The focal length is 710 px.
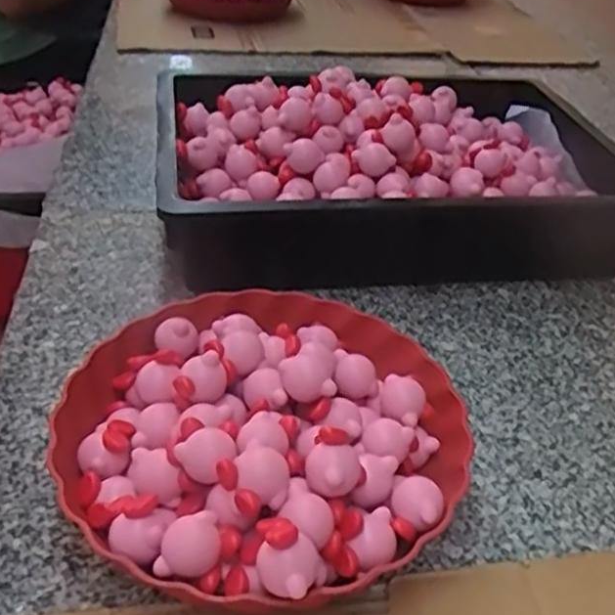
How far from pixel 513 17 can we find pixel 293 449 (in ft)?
3.836

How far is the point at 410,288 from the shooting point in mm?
621

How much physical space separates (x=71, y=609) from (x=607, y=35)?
128.8 cm

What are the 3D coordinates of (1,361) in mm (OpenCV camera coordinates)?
(-219, 38, 514)

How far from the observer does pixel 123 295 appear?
590 millimetres

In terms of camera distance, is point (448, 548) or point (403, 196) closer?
point (448, 548)

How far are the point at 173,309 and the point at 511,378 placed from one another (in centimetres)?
26.0

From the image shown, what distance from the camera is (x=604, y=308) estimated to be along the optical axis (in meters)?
0.621

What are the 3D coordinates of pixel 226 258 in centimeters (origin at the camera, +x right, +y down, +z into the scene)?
(-6.3, -3.8, 55.3)

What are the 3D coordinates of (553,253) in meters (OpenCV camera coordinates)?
(0.217, -0.047, 0.623)

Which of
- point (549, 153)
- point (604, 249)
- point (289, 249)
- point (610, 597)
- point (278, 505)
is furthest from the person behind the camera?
point (549, 153)

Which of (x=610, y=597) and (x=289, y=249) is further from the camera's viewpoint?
(x=289, y=249)

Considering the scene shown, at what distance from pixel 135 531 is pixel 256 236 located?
25.7 cm

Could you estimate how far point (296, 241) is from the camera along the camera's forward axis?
56.1 centimetres

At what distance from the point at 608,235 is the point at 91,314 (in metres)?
0.441

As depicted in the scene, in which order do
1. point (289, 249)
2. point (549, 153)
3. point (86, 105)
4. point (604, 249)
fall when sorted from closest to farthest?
1. point (289, 249)
2. point (604, 249)
3. point (549, 153)
4. point (86, 105)

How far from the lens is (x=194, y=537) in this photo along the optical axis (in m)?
0.352

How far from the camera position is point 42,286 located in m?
0.584

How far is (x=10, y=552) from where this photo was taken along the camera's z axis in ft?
1.301

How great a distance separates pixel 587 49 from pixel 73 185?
92.1cm

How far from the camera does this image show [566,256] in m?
0.627

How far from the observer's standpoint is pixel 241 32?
112.0 centimetres
